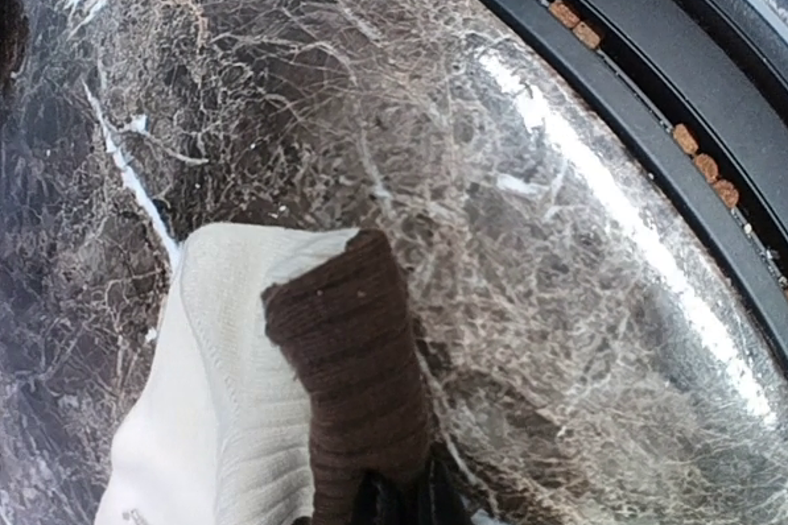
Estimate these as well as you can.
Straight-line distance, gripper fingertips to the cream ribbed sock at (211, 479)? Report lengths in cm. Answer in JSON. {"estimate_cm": 6.4}
